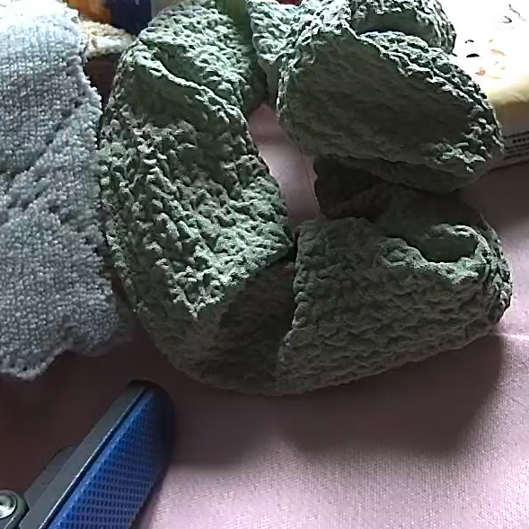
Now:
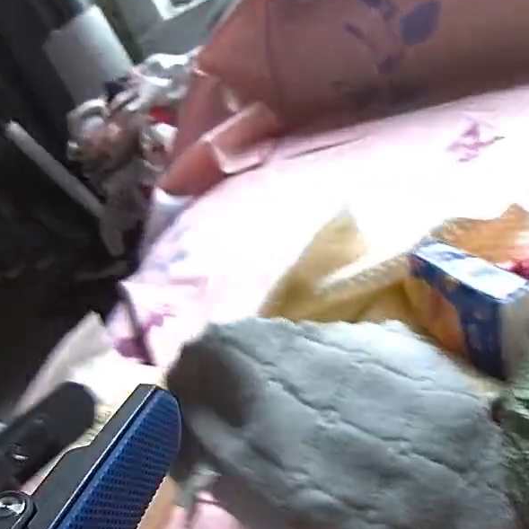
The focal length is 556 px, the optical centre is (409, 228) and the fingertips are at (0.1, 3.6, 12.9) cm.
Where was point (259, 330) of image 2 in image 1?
out of view
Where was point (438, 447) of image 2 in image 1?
out of view
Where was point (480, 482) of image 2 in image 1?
[34, 200]
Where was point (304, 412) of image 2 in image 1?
out of view
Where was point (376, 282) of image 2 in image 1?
out of view
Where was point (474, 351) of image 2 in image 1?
[114, 1]
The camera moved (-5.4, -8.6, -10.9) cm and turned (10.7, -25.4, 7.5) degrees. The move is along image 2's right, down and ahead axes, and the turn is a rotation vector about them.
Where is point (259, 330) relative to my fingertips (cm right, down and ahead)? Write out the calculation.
Same point in image 1: out of view, so can't triangulate
Depth: about 22.6 cm
Right of the camera: about -6.3 cm
Down from the camera: about 4.3 cm
Offset = (right, down, depth) - fingertips = (-6.3, 4.3, 22.6) - (0.1, 3.6, 12.9) = (-6.4, 0.7, 9.7) cm
Would the fingertips close on that exact spot? no
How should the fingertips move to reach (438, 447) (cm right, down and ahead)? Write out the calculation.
Same point in image 1: out of view, so can't triangulate
Depth: about 20.9 cm
Right of the camera: about 1.2 cm
Down from the camera: about 8.7 cm
Offset = (right, down, depth) - fingertips = (1.2, 8.7, 20.9) - (0.1, 3.6, 12.9) = (1.1, 5.1, 8.0) cm
Would the fingertips close on that exact spot? no
